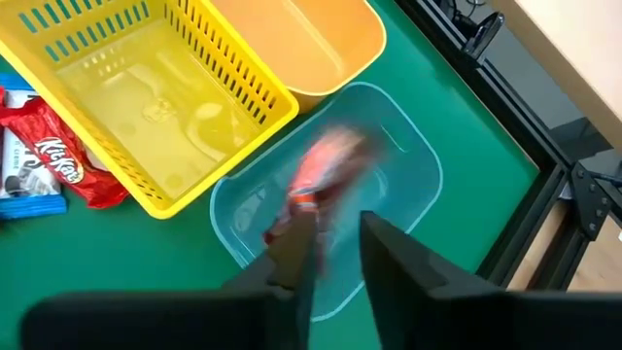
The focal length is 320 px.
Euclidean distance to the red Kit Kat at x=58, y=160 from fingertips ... 7.3 inches
